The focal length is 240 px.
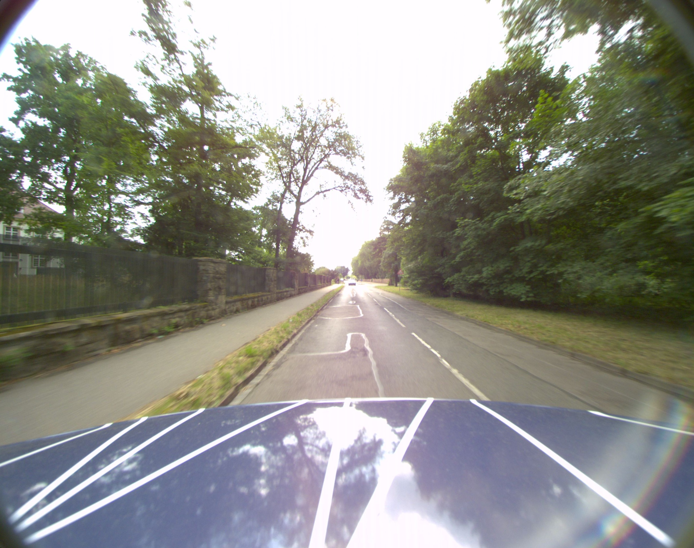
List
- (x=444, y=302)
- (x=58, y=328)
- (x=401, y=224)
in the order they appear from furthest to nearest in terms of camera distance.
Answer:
(x=401, y=224) > (x=444, y=302) > (x=58, y=328)

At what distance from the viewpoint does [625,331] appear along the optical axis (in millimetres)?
7708

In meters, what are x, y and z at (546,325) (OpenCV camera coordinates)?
(7.16, 1.75, 8.79)

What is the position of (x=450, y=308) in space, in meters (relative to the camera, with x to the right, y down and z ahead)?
(5.95, 1.86, 14.22)

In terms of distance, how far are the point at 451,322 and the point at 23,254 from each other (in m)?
12.0

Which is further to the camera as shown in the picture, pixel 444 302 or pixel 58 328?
pixel 444 302

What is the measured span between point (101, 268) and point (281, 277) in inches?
471

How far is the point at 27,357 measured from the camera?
344cm

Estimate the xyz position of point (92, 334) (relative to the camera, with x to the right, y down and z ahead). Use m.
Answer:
(-4.49, 1.02, 4.28)

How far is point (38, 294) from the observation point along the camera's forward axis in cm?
377

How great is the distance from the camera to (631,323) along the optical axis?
9293mm

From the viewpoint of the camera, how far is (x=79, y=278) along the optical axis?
4297mm

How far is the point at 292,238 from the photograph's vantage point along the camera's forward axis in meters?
29.8

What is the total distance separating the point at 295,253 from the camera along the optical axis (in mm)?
28589

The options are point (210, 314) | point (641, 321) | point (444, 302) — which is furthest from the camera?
point (444, 302)

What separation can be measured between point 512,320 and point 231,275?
11376mm

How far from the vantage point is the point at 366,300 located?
1962 centimetres

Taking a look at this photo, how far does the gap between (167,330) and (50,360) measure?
7.77ft

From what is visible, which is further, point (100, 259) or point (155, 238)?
point (155, 238)

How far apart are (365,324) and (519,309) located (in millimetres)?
9621

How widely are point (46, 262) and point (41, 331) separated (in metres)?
1.08

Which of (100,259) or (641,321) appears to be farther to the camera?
(641,321)

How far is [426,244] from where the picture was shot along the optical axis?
70.3 feet
